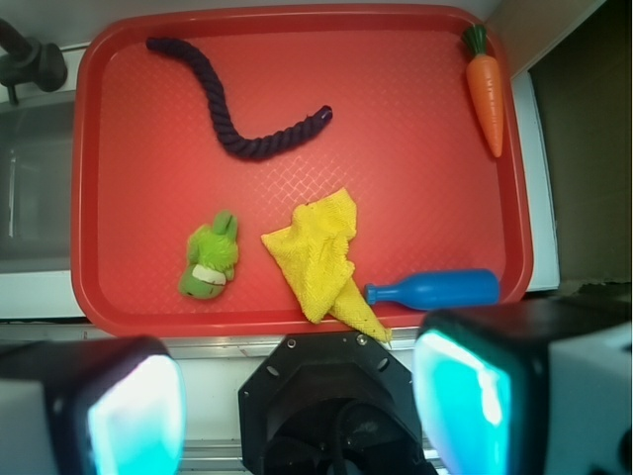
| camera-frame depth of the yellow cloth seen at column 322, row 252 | 26 cm |
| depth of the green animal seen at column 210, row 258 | 26 cm |
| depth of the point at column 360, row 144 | 31 cm |
